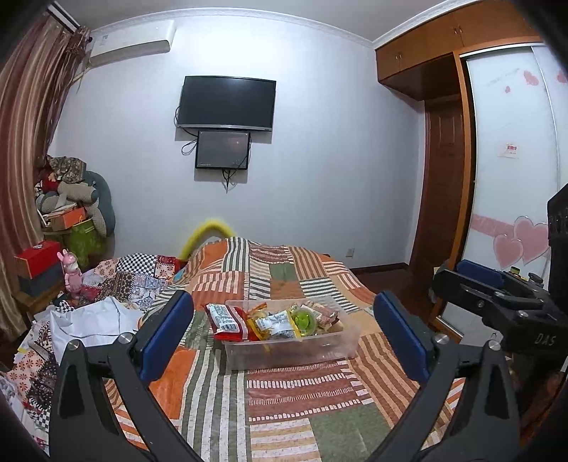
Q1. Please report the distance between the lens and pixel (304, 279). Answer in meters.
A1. ~0.83 meters

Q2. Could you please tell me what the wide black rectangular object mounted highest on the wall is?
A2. A flat-screen television

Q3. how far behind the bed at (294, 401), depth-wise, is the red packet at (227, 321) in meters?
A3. ~0.08 meters

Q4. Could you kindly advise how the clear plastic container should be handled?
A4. Hold it steadily by opposite sides and keep it level so nothing spills out.

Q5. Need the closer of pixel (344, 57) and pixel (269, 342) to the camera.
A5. pixel (269, 342)

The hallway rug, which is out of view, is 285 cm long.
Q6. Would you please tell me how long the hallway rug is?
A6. The hallway rug is 285 cm long.

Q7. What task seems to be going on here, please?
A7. Sorting or picking up packaged snacks

